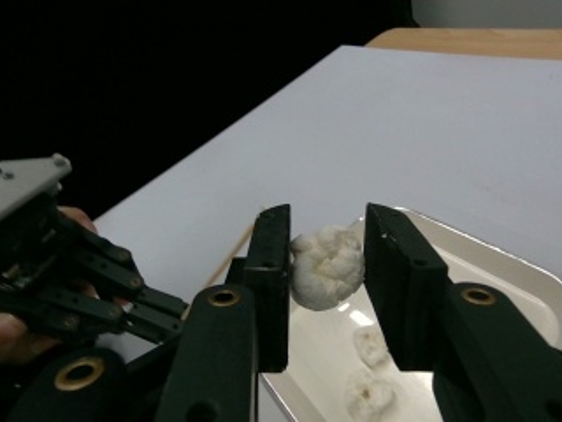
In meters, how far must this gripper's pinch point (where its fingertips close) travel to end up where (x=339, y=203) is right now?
0.230

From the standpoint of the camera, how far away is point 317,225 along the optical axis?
329 mm

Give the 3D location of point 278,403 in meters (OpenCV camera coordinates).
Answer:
(-0.001, 0.115, 0.229)

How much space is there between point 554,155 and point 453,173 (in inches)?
2.73

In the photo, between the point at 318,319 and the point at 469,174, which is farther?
the point at 469,174

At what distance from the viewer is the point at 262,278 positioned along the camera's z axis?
2.71 inches

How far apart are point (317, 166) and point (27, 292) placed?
0.886ft

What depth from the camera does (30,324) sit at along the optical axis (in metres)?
0.213

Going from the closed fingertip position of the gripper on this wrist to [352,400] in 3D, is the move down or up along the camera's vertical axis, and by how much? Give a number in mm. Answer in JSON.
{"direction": "down", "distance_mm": 98}

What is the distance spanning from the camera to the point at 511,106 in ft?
1.082

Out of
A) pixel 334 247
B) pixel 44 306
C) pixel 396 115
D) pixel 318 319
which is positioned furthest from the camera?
pixel 396 115

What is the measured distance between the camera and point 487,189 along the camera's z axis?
277mm

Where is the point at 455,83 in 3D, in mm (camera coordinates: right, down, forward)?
(185, -135, 395)

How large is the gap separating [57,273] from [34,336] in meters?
0.056

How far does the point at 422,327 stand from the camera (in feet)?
0.226

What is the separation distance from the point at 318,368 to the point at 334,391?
0.71 inches

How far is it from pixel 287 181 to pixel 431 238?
17.8 centimetres

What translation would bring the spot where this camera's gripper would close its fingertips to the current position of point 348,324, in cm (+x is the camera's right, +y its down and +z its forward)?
(3.1, 6.7, 13.3)

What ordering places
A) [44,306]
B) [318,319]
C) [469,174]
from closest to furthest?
[44,306]
[318,319]
[469,174]

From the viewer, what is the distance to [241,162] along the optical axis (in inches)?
18.58

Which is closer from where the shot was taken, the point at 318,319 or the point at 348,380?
the point at 348,380

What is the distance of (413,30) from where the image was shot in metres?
0.577

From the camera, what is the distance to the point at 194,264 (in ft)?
1.201

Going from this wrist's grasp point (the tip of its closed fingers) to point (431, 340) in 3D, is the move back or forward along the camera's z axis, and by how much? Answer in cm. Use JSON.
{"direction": "back", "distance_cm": 4.3}

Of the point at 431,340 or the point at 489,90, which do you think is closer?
the point at 431,340

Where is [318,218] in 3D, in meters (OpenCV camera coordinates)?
(0.034, 0.007, 0.335)

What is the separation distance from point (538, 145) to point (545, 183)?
0.146 feet
